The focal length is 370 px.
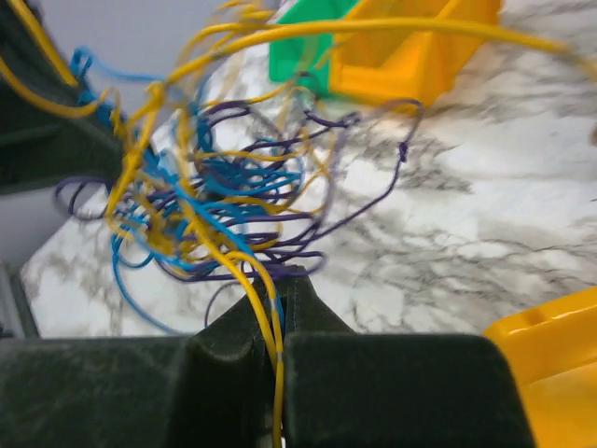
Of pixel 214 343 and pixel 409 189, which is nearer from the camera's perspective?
pixel 214 343

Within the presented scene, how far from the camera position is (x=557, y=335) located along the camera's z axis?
6.53 inches

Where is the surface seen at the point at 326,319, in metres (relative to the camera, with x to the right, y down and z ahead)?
(0.006, 0.023, 0.089)

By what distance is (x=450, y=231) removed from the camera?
0.946 feet

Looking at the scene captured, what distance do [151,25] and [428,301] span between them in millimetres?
668

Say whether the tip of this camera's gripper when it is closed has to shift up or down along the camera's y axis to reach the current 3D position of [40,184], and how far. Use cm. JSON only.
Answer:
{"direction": "up", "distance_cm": 3.9}

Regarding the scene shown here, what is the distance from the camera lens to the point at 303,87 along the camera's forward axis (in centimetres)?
46.7

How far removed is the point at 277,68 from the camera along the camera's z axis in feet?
1.593

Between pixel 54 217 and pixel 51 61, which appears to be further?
pixel 54 217

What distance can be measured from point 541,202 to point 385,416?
296 millimetres

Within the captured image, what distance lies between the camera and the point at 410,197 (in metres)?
0.324

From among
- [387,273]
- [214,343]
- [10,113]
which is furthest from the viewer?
[387,273]

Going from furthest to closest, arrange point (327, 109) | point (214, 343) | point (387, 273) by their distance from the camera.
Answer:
point (327, 109), point (387, 273), point (214, 343)

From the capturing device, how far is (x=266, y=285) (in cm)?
11.7

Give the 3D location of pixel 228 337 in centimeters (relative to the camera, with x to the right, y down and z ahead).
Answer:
(-1.6, 2.4, 7.8)

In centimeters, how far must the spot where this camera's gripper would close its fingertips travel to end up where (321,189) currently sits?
23.9

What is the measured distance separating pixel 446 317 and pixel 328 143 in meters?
0.237

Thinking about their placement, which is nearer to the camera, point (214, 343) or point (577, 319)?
point (214, 343)

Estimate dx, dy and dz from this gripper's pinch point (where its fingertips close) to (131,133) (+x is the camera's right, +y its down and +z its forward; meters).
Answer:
(-0.068, -0.060, 0.009)

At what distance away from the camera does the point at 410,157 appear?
351 mm

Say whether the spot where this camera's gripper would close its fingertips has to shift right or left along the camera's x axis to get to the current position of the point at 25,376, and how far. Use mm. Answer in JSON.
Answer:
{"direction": "left", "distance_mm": 18}

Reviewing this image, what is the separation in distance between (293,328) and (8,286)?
0.666m

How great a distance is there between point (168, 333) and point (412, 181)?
0.905 ft

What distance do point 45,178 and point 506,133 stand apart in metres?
0.338

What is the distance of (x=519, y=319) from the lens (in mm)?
163

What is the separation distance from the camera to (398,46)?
456 mm

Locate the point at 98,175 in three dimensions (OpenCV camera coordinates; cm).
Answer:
(-8.7, -2.1, 15.6)
